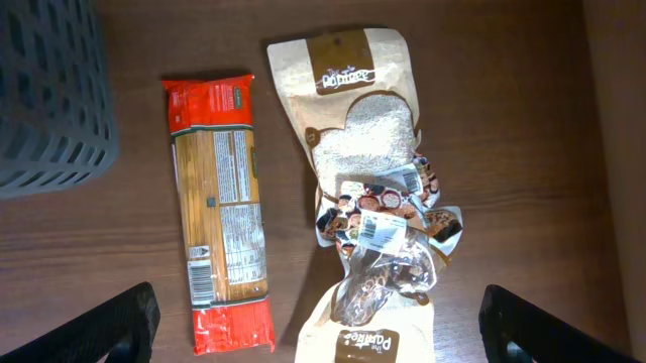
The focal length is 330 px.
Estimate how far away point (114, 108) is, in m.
0.360
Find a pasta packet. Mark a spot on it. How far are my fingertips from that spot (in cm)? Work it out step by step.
Where the fingertips would meet: pixel (319, 300), depth ≈ 9.5 cm
Pasta packet: pixel (220, 212), depth ≈ 33.4 cm
Ahead = object depth - fingertip depth = 33.4 - 9.5 = 23.9 cm
Right of the fingertips ≈ -10.1 cm
Down from the fingertips ≈ -0.2 cm
Straight-line distance = √(ahead² + right² + down²) = √(23.9² + (-10.1)² + (-0.2)²) = 25.9 cm
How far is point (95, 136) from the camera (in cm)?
29.0
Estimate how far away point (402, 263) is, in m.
0.347
